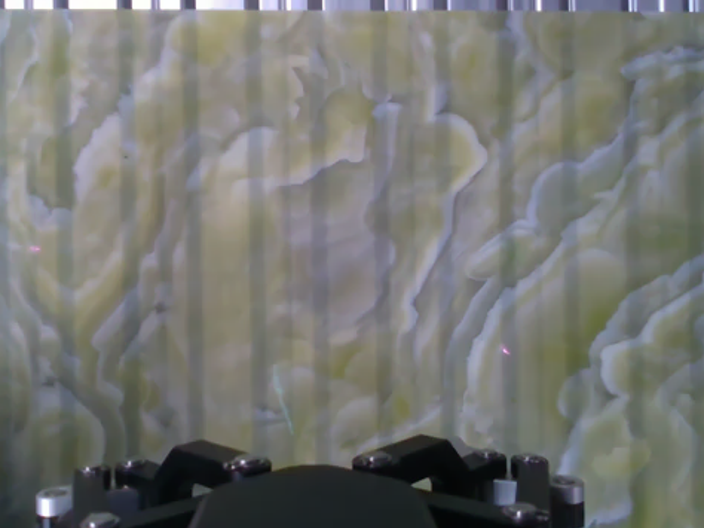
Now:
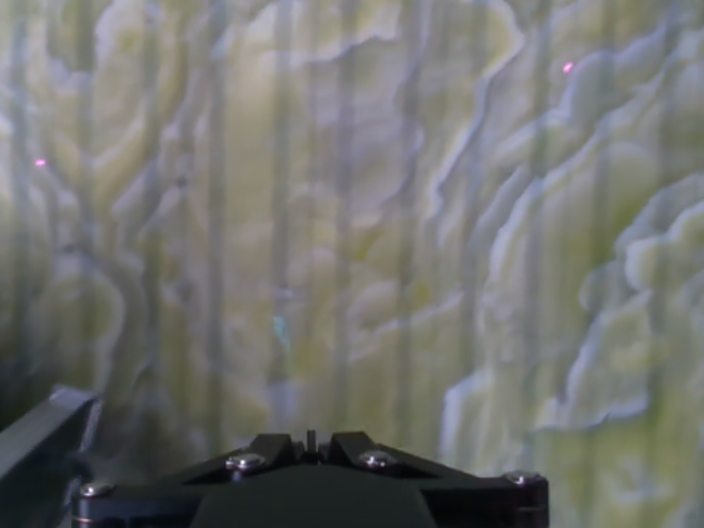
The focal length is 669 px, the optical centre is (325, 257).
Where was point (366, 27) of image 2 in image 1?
[334, 151]
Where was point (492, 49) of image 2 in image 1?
[457, 166]
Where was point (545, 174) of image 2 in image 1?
[516, 283]
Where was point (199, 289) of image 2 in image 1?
[181, 414]
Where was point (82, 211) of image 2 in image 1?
[63, 344]
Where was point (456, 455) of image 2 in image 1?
out of view
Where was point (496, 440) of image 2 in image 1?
out of view
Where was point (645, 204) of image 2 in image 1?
[616, 308]
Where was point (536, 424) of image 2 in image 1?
out of view
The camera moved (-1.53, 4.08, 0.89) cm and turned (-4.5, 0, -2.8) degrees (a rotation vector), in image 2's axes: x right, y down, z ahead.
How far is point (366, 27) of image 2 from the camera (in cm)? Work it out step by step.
Match in image 1: (334, 151)
Lens distortion: small
Without the rotation = (334, 151) rotated by (4.5, 0, 2.8) degrees = (341, 97)
Shift in y = 97 - 27 = 70 px
Pixels from centre = 97 - 257 = -160 px
Depth = (focal length * move down - pixels from centre * move ahead) / shift = (669 * 4.08 - (-160) * 0.89) / 70 = (2729.52 - (-142.4)) / 70 = 2871.92 / 70 = 41.0 cm
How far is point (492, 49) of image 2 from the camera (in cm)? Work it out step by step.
Match in image 1: (457, 166)
Lens distortion: small
Without the rotation = (457, 166) rotated by (4.5, 0, 2.8) degrees = (464, 119)
Shift in y = 119 - 49 = 70 px
Pixels from centre = 119 - 257 = -138 px
Depth = (focal length * move down - pixels from centre * move ahead) / shift = (669 * 4.08 - (-138) * 0.89) / 70 = (2729.52 - (-122.82)) / 70 = 2852.34 / 70 = 40.7 cm
